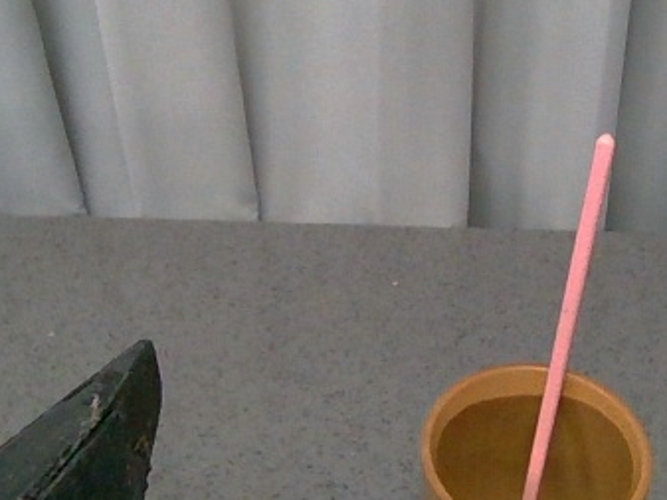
Q: closer to camera: the point at 161,133 or the point at 640,491?
A: The point at 640,491.
Q: Guess how far the point at 572,435 is from the lens.
A: 0.324 m.
Q: Tell me the distance from the camera to the point at 505,70.
A: 0.583 m.
Q: So is the point at 377,220 further from the camera than 1 m, would you say? Yes or no?
A: No.
Q: What's the distance between the point at 640,491 and the point at 161,133?
A: 0.451 m.
